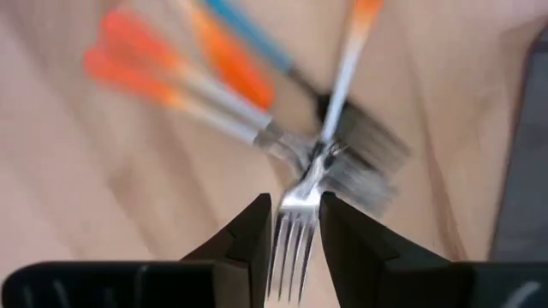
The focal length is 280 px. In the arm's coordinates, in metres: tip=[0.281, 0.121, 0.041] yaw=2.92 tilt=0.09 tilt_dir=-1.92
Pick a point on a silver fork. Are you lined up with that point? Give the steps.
Silver fork: pixel (301, 198)
Going straight down, the gripper lands at: (290, 164)
Gap right in the picture ≈ 0.008 m
Gap up in the picture ≈ -0.021 m
Picture right, in the arm's axes = (cos(yaw), sin(yaw)) = (cos(2.92), sin(2.92)) = (-0.976, 0.220)
Picture up, in the arm's axes = (-sin(yaw), cos(yaw)) = (-0.220, -0.976)
Move = gap right · picture right + gap up · picture up = 0.008 · (-0.976, 0.220) + (-0.021) · (-0.220, -0.976) = (-0.003, 0.022) m
Target = tip + move = (0.281, 0.121) + (-0.003, 0.022) = (0.278, 0.143) m
Length of the move = √((-0.003)² + 0.022²) = 0.022 m
Lined up (within 0.02 m)? 0.022 ≥ 0.02, so no
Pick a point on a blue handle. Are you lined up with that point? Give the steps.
Blue handle: pixel (244, 29)
Going straight down, the gripper lands at: (290, 164)
Gap right in the picture ≈ -0.023 m
Gap up in the picture ≈ 0.071 m
Picture right, in the arm's axes = (cos(yaw), sin(yaw)) = (cos(2.92), sin(2.92)) = (-0.976, 0.220)
Picture up, in the arm's axes = (-sin(yaw), cos(yaw)) = (-0.220, -0.976)
Move = gap right · picture right + gap up · picture up = -0.023 · (-0.976, 0.220) + 0.071 · (-0.220, -0.976) = (0.007, -0.074) m
Target = tip + move = (0.281, 0.121) + (0.007, -0.074) = (0.288, 0.047) m
Length of the move = √(0.007² + (-0.074)²) = 0.074 m
Lined up (within 0.02 m)? 0.074 ≥ 0.02, so no
